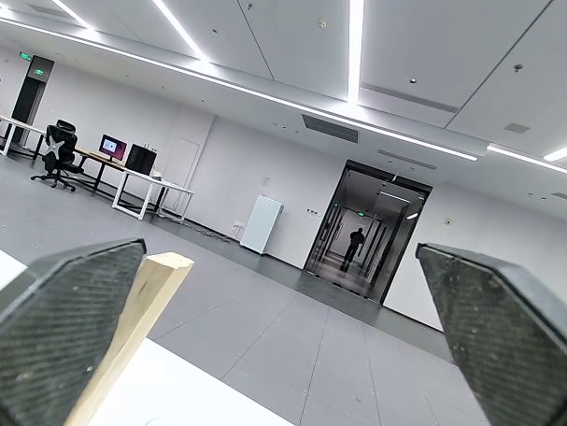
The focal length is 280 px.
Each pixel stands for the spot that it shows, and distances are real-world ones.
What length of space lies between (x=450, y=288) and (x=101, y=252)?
9.1cm

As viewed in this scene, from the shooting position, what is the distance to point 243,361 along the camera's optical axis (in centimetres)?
177.9

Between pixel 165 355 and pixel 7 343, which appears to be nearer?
pixel 7 343

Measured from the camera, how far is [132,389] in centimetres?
35.0

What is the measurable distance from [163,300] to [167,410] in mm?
256

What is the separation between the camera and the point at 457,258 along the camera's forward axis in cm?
7.3

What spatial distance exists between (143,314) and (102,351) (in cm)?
10.4

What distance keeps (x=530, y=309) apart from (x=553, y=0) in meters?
2.711

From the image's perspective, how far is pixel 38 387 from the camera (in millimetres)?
52

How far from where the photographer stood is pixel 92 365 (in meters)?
0.067

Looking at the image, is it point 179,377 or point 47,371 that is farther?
point 179,377

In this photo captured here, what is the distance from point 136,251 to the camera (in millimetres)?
84

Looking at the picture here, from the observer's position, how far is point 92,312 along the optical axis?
0.220ft

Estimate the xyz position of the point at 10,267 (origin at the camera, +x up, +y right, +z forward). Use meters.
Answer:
(-0.100, -0.497, 0.508)

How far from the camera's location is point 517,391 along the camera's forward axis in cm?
5.4

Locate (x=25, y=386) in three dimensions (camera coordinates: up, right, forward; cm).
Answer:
(-3.2, -4.8, 5.0)

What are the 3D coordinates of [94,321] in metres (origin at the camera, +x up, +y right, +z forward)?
(-0.026, -0.046, 0.067)

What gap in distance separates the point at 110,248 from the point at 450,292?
0.091 metres

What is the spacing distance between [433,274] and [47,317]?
94 mm

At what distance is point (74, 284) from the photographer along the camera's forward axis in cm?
6.2
